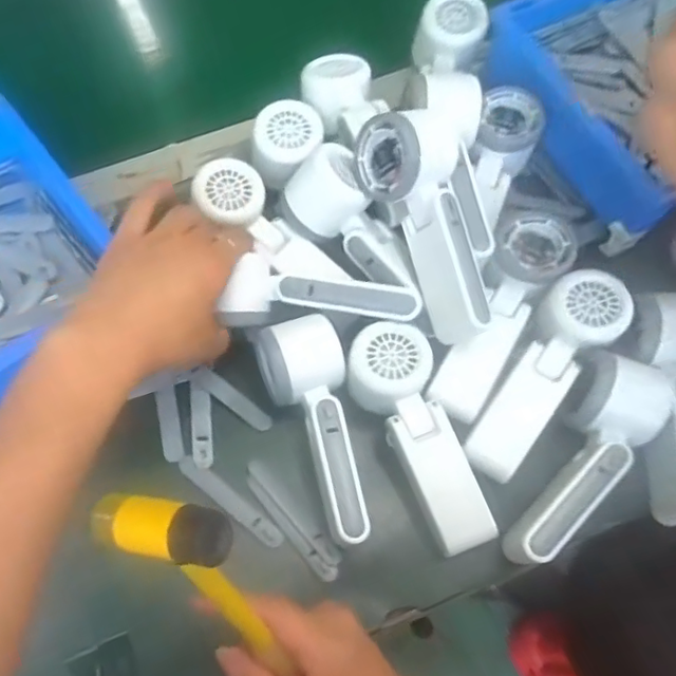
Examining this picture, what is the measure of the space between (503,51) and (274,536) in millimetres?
427

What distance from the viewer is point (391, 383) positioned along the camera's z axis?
1.423ft

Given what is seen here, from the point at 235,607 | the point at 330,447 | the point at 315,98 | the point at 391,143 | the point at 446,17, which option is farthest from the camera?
the point at 446,17

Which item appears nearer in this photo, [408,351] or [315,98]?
[408,351]

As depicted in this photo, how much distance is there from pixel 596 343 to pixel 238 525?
28.3 cm

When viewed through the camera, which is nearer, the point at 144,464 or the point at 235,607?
the point at 235,607

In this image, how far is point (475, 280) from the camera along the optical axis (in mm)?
452

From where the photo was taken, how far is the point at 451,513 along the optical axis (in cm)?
41.8

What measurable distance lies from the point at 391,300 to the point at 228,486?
17.5 centimetres

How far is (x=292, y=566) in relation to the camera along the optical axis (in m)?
0.416

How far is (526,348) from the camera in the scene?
1.558 feet

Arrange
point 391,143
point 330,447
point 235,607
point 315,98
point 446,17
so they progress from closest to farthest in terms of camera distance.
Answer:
1. point 235,607
2. point 330,447
3. point 391,143
4. point 315,98
5. point 446,17

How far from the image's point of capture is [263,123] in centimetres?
51.7

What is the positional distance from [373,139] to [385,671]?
35.8cm

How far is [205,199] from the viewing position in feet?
1.567

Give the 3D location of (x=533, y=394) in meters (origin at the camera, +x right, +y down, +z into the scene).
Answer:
(0.136, 0.044, 0.460)

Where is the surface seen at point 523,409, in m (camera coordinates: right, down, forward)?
(0.128, 0.054, 0.457)

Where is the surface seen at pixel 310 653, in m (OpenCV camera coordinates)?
(-0.016, 0.174, 0.320)

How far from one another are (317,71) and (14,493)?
41.4 cm

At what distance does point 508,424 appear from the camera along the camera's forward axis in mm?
455

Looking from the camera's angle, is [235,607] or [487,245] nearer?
[235,607]

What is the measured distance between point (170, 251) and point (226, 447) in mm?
153

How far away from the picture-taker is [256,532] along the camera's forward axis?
41.9 cm
